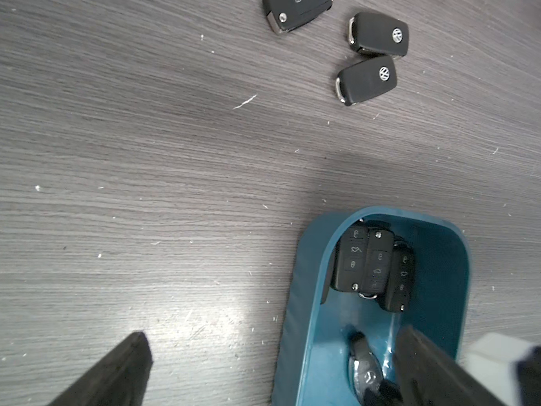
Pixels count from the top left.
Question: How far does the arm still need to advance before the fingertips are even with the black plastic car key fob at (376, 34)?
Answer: 22.7 cm

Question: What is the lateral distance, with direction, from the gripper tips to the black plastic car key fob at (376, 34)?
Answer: right: 10.3 cm

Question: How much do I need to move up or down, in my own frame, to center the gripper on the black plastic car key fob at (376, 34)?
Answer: up: 10.6 cm

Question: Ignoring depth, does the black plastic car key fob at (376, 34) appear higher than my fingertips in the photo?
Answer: yes

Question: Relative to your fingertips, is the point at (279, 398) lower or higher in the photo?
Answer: lower

